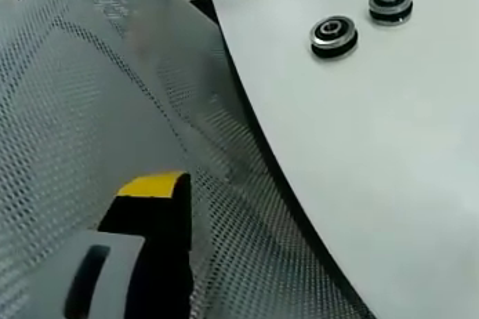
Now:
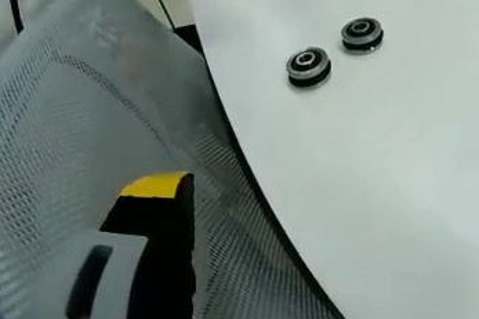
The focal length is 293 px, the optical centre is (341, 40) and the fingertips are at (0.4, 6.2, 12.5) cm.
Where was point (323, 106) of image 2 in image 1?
[348, 78]
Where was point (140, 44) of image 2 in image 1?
[151, 18]
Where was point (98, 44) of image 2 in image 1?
[107, 17]
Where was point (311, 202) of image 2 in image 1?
[334, 181]
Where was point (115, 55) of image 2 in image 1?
[123, 29]
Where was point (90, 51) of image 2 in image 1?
[96, 20]
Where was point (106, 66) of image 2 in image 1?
[114, 39]
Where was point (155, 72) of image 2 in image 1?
[166, 46]
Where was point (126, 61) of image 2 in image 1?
[135, 35]
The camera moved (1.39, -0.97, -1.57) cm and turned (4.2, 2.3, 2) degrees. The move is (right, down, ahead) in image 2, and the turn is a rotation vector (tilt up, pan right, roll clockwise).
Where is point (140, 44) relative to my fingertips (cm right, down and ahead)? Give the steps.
Same point in image 1: (151, 18)
Lens distortion: too large to triangulate
Depth ≈ 26.3 cm
Right of the camera ≈ -21.9 cm
Down from the camera ≈ 0.5 cm
Offset = (right, down, depth) - fingertips = (-21.9, 0.5, 26.3) - (0.4, 6.2, 12.5) = (-22.3, -5.7, 13.8) cm
Between the fingers? no
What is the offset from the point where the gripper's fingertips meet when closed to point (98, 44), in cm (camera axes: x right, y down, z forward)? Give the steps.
Same point in image 1: (107, 17)
Lens distortion: too large to triangulate
Depth ≈ 20.1 cm
Right of the camera ≈ -22.4 cm
Down from the camera ≈ 0.4 cm
Offset = (right, down, depth) - fingertips = (-22.4, 0.4, 20.1) - (0.4, 6.2, 12.5) = (-22.8, -5.8, 7.6) cm
Between the fingers? no
